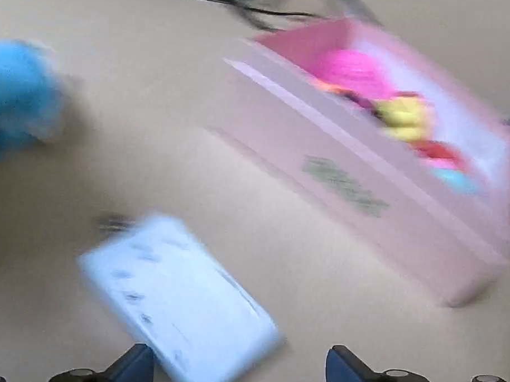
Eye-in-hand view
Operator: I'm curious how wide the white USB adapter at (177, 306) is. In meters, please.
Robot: Probably around 0.053 meters.
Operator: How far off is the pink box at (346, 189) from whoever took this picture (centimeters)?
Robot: It's 23.8 centimeters away.
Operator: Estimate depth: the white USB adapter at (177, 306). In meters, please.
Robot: 0.181 meters.
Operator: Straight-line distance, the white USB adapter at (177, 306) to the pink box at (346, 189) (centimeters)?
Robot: 12.2 centimeters
